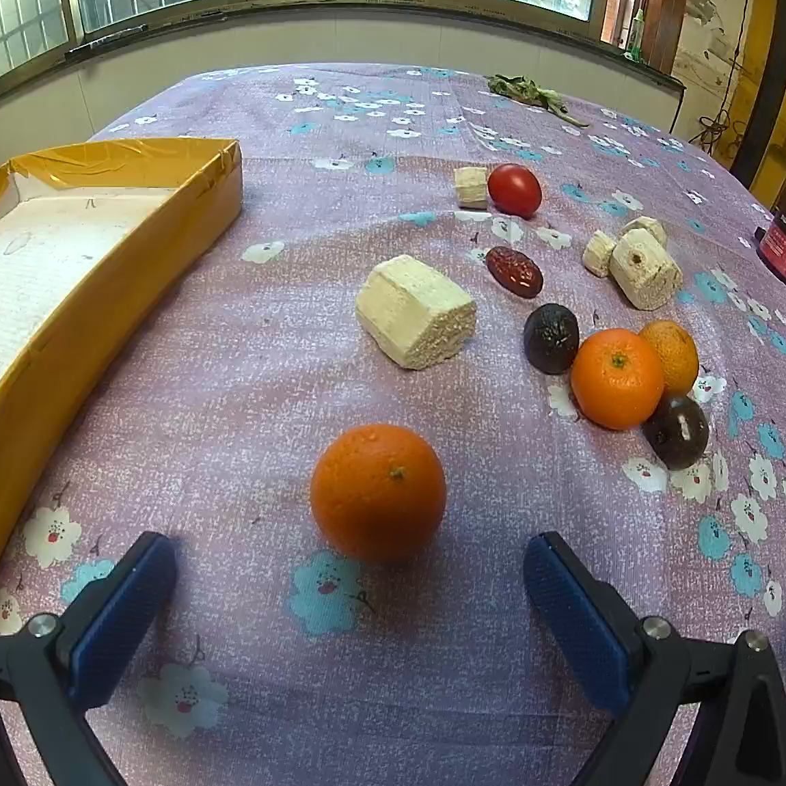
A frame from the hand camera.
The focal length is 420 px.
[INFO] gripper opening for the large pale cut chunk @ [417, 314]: 40 mm.
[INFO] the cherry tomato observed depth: 187 mm.
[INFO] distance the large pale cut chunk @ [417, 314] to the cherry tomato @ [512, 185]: 127 mm.
